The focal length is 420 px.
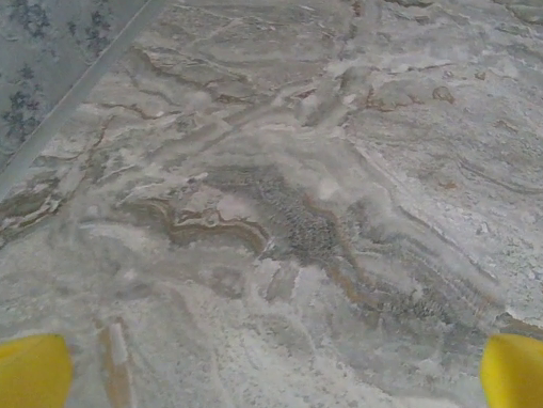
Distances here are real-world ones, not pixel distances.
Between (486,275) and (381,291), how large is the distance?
5.2cm

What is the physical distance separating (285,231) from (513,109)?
169mm

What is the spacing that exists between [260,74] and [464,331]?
20.6 centimetres

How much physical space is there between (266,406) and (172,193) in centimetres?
12.4

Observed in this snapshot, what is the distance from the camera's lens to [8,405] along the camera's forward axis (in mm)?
74

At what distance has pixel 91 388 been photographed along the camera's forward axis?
0.180 metres

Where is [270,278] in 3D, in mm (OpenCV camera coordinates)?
(-1, 36, 205)

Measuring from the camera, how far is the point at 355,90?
11.02 inches

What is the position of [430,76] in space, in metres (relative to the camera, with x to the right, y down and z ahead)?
(0.108, -0.087, 0.285)

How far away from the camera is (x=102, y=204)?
236 millimetres

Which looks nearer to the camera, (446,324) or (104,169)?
(446,324)

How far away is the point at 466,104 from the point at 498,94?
0.024 metres

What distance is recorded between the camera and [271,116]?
270 millimetres

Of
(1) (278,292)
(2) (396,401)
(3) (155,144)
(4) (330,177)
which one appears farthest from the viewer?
(3) (155,144)

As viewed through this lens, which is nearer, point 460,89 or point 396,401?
point 396,401

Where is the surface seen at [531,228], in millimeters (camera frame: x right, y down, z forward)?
(133, 12, 214)

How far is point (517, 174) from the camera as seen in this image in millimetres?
234

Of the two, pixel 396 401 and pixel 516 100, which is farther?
pixel 516 100

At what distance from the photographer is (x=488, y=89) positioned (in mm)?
274

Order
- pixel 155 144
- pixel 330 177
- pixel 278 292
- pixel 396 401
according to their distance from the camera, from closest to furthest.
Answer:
pixel 396 401
pixel 278 292
pixel 330 177
pixel 155 144

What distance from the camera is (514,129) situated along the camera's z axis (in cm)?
25.3

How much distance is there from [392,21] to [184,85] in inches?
6.64

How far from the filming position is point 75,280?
210 millimetres
